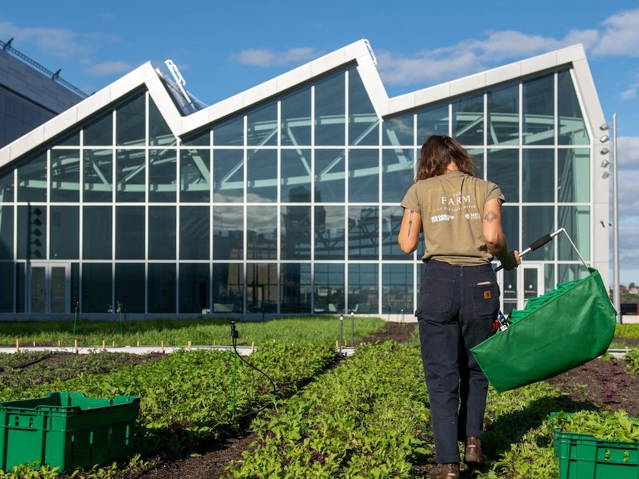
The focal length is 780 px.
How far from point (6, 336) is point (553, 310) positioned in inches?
698

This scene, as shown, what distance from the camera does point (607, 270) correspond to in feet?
89.4

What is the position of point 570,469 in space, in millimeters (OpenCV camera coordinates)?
(1449, 1325, 4492)

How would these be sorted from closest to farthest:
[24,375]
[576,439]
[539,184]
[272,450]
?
1. [576,439]
2. [272,450]
3. [24,375]
4. [539,184]

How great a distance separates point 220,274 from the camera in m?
28.8

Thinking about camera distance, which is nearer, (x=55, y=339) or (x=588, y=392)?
(x=588, y=392)

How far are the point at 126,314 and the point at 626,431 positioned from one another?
84.7 feet

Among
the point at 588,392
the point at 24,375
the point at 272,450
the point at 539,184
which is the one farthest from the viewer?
the point at 539,184

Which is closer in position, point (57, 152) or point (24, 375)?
point (24, 375)

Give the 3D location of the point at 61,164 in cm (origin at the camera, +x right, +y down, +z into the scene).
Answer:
(-966, -282, 2949)

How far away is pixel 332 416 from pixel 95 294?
23.8m

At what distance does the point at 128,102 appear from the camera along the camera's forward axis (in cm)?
2927

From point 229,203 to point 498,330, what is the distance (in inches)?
957

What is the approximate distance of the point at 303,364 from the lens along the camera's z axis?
11716mm

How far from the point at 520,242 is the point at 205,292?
11.5m

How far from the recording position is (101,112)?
2929 cm

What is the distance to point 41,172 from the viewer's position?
2956 centimetres

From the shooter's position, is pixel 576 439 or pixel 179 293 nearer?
pixel 576 439

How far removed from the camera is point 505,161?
2804 cm

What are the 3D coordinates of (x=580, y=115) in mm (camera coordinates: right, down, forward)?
(9368, -4433, 27868)

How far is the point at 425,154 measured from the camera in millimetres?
5348

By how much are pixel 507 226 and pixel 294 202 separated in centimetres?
771

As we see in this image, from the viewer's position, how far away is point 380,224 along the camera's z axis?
28.4 m
